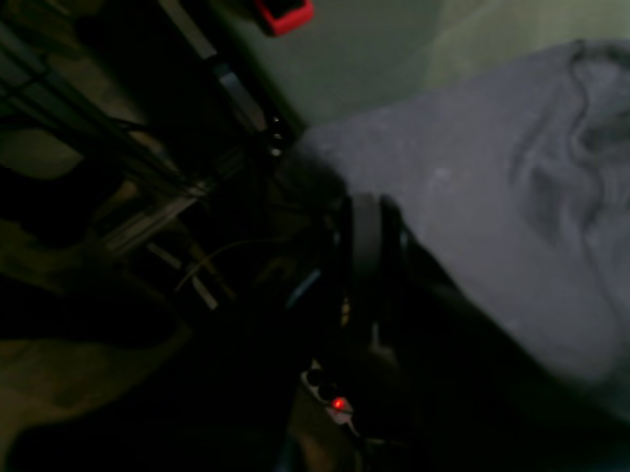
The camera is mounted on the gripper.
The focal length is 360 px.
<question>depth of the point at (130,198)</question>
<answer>94.8 cm</answer>
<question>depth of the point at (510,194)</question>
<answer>19.2 cm</answer>
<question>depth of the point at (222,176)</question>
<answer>95.8 cm</answer>
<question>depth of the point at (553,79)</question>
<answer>20.2 cm</answer>
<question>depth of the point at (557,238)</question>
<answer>19.0 cm</answer>
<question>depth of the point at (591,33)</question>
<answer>21.7 cm</answer>
